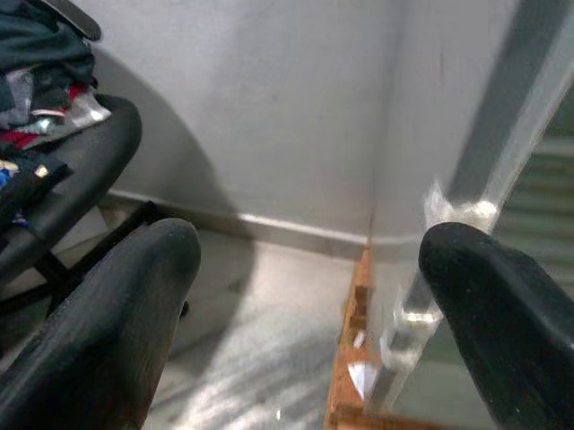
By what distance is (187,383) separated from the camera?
796mm

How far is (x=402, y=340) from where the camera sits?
33.3cm

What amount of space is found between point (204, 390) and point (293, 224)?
0.438 metres

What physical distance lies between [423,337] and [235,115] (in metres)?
0.590

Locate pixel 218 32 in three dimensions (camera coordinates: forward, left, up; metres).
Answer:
(0.644, 0.126, 0.326)

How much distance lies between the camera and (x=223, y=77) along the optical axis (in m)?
0.706

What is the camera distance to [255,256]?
1.000 m

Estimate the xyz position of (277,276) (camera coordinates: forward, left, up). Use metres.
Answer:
(0.957, 0.031, -0.159)

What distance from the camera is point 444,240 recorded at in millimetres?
85

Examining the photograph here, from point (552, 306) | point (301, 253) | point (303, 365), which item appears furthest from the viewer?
point (301, 253)

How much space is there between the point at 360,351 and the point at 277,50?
1.781 feet

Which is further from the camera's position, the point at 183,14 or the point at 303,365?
the point at 303,365

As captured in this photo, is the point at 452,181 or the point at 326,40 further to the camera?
the point at 326,40

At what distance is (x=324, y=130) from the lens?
72.5 cm

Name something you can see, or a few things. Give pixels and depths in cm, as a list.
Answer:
- grey wall [261, 107]: 73.1 cm
- black chair [82, 167]: 57.6 cm

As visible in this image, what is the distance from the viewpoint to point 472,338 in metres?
0.080

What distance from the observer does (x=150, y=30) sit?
0.678 metres

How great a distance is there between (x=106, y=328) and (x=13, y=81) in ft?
2.160
